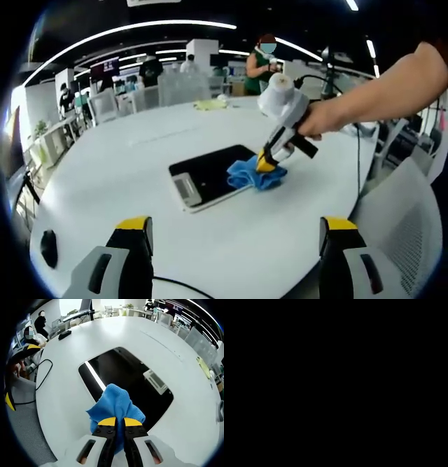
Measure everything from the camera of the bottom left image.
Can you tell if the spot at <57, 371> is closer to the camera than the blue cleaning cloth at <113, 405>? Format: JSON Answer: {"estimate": false}
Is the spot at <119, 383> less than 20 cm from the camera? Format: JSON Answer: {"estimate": true}
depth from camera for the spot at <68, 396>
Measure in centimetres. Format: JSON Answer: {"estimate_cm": 14.6}
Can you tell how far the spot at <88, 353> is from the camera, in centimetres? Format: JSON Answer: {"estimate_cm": 21.7}
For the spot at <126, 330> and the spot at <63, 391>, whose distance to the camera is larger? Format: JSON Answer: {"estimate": "spot at <126, 330>"}
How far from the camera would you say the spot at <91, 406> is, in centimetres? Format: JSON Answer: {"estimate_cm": 14.0}
